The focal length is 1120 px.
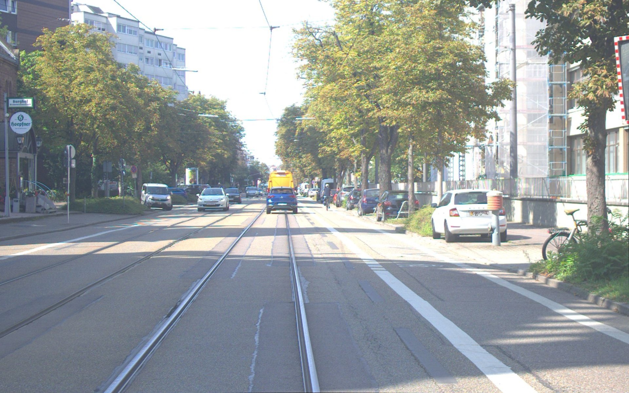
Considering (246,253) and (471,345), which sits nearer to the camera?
(471,345)

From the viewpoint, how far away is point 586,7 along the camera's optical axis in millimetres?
17041

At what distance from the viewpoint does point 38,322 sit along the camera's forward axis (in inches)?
487

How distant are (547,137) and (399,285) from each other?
54.8m

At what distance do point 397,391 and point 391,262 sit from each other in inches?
543

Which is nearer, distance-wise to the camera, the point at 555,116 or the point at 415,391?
the point at 415,391

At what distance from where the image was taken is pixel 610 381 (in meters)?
8.84

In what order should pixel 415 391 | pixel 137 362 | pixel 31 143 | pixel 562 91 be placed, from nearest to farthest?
pixel 415 391
pixel 137 362
pixel 31 143
pixel 562 91

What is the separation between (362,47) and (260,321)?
142 ft

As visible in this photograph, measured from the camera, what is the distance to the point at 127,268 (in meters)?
20.2

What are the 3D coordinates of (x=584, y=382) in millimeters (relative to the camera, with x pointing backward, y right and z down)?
(-8753, 2124, 1469)

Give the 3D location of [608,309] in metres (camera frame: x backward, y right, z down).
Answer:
(-14.68, 3.87, 1.52)

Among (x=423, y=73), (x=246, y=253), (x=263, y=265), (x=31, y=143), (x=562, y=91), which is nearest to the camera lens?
(x=263, y=265)

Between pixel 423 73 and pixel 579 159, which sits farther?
pixel 579 159

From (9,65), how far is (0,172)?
635 cm

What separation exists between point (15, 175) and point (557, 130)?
3387 centimetres

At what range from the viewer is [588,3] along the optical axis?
17226 millimetres

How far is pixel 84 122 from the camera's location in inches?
2584

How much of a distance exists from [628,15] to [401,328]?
8377 mm

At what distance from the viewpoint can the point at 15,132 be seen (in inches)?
2094

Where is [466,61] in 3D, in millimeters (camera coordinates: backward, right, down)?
(-35794, 4913, -4148)

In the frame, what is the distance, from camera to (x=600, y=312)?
13.9m

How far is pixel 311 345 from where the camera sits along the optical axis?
35.3ft
